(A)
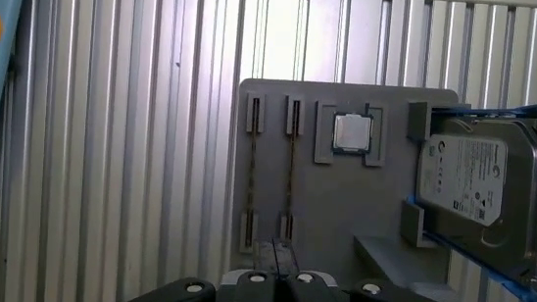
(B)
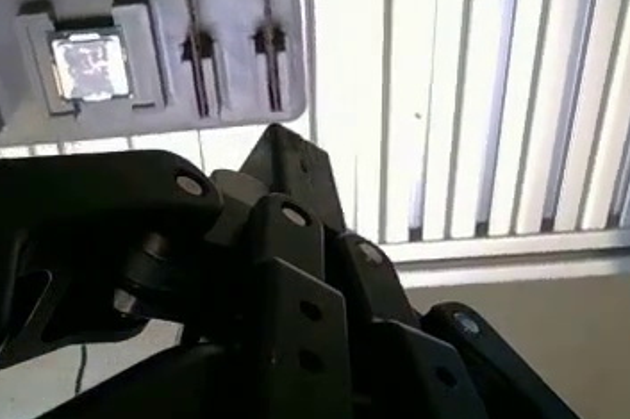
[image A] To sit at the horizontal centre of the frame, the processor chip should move left.
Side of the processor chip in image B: left.
